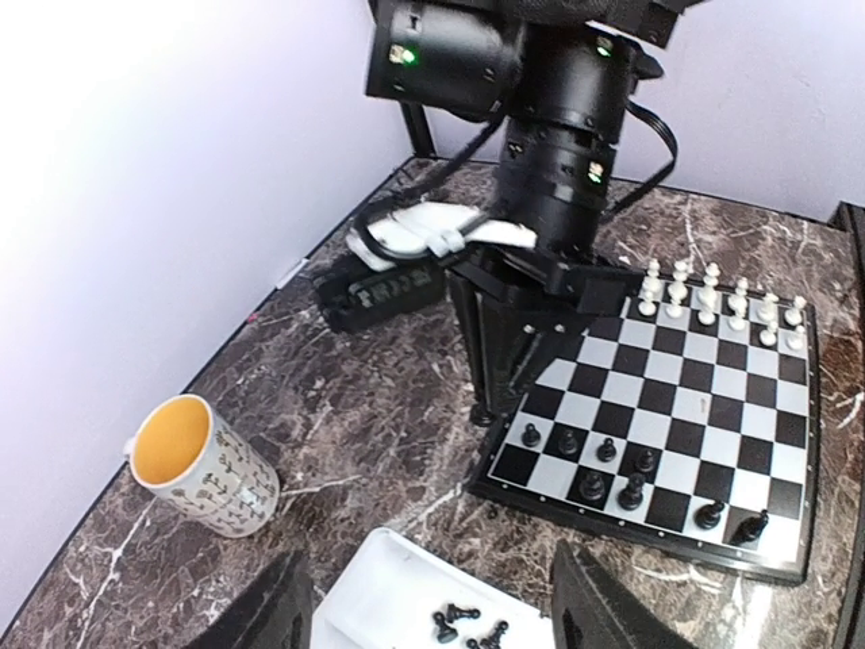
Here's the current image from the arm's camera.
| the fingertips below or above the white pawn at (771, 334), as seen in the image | Below |
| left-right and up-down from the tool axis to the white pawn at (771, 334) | 32.3 cm right and 6.2 cm down |
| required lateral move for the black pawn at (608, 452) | Right |
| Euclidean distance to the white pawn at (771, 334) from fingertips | 41.6 cm |
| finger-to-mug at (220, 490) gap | 29.4 cm |
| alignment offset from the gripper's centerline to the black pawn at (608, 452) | 14.0 cm right and 13.4 cm down |
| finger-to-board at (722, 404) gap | 34.4 cm |
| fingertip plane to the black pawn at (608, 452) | 19.9 cm |
